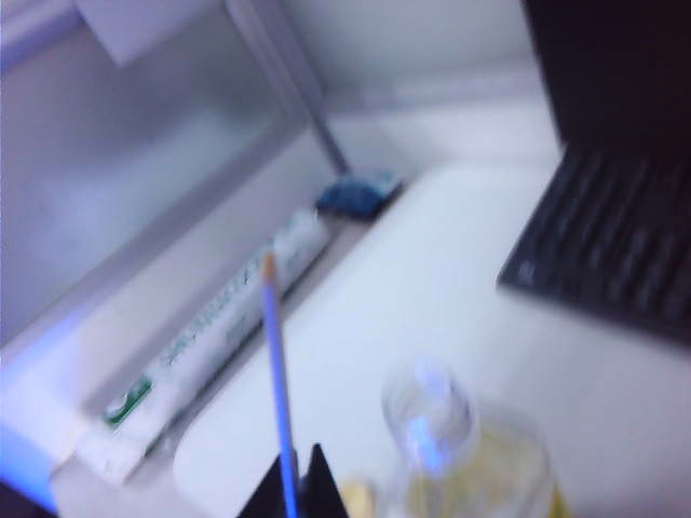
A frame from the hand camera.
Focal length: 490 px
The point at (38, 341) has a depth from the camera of 59 centimeters.
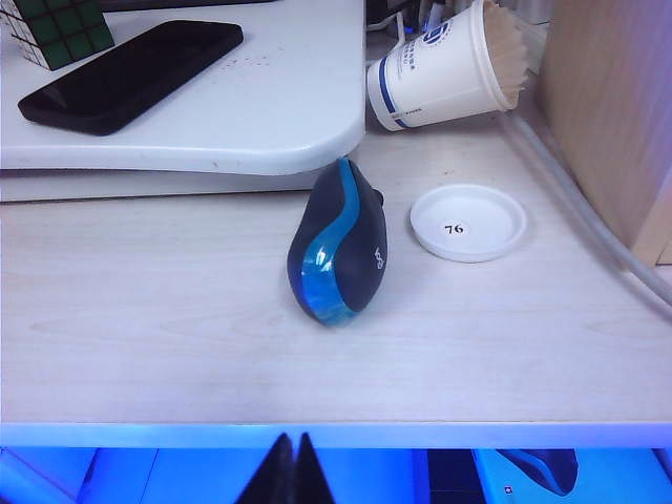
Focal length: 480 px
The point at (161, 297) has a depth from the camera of 28 centimeters.
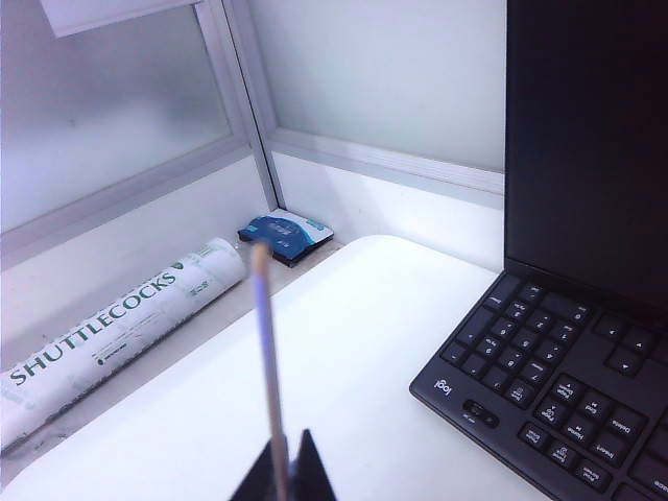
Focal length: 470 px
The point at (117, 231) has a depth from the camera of 61 centimeters.
